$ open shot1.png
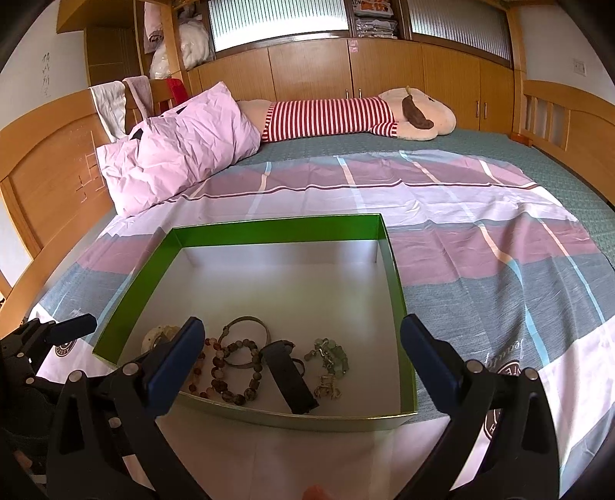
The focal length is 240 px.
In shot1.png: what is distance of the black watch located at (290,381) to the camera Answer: 14.5 centimeters
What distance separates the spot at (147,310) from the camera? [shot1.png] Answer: 23.2 centimeters
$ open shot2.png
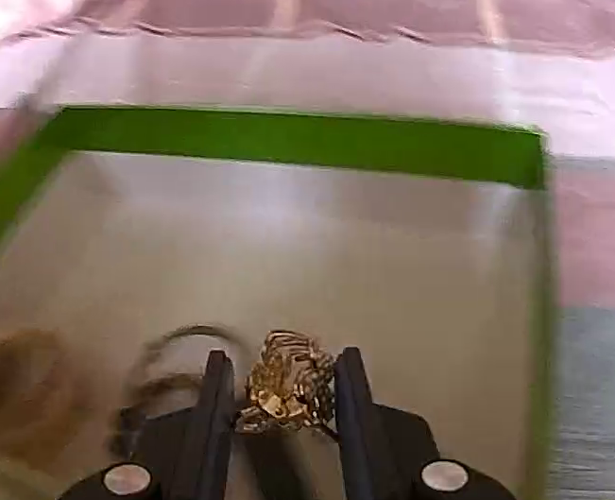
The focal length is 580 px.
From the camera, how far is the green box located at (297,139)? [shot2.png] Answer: 28.8 centimeters
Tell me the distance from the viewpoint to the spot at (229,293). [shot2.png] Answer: 29.7 centimeters
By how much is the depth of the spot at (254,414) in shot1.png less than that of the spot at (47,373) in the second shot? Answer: 13.3 centimeters
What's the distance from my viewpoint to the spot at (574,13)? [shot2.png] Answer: 48.0 centimeters
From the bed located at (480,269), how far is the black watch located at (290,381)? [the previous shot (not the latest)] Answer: 27.2 centimeters
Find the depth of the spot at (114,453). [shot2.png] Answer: 23.7 centimeters
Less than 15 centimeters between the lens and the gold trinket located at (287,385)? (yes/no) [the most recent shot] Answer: yes
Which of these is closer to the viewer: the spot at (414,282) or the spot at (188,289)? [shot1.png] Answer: the spot at (414,282)
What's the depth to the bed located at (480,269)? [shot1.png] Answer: 24.8 centimeters
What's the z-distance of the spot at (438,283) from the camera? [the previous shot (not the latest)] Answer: 24.8 centimeters
